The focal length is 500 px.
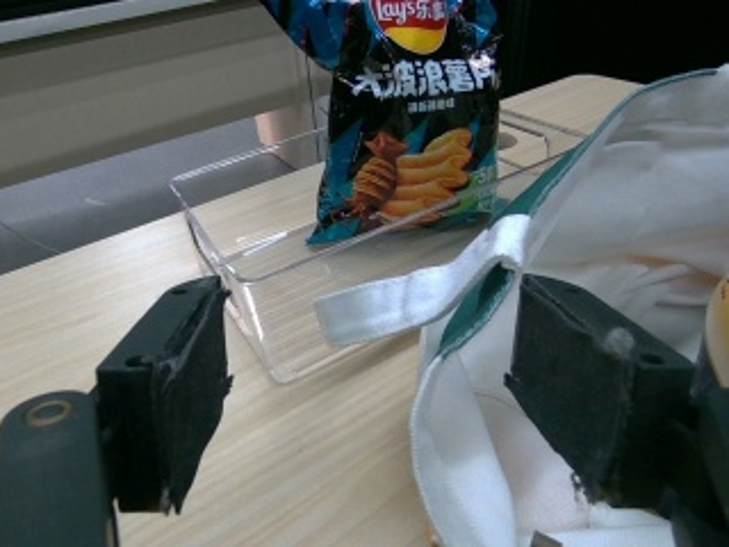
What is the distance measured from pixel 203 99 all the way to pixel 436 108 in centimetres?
136.9

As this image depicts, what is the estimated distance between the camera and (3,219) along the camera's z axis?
6.064 ft

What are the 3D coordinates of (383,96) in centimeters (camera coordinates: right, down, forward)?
(1.2, -11.1, 31.3)

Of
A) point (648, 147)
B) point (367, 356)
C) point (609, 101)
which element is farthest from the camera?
point (609, 101)

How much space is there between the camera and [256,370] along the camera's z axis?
306mm

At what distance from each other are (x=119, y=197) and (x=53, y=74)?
74.7cm

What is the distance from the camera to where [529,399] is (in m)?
0.10

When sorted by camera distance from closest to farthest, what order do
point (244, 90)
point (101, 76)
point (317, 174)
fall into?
1. point (317, 174)
2. point (101, 76)
3. point (244, 90)

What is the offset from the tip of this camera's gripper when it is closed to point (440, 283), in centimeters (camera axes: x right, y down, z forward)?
(2.7, -0.4, 7.8)

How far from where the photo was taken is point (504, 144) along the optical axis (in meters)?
0.54

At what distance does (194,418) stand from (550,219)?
16.8 cm

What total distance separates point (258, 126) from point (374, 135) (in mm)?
2066

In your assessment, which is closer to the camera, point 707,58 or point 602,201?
point 602,201

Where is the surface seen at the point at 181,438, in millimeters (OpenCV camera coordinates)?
(-28, 25, 72)

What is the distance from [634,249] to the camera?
11.73 inches

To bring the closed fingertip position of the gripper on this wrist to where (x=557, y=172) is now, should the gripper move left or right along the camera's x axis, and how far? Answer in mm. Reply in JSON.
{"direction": "right", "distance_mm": 75}

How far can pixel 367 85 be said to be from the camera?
311 millimetres

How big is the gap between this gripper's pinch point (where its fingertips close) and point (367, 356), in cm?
20.3

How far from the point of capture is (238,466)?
10.07 inches

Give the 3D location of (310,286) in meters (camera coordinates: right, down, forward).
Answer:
(-0.041, 0.009, 0.368)

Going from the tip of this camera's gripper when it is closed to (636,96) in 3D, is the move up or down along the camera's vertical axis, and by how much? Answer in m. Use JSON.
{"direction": "up", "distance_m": 0.084}

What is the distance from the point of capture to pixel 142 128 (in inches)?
57.03

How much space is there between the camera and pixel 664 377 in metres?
0.07

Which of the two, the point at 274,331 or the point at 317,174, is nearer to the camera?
the point at 274,331

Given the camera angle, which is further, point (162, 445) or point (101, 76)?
point (101, 76)

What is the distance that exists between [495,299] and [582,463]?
0.288 feet

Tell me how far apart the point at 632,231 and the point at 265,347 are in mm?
227
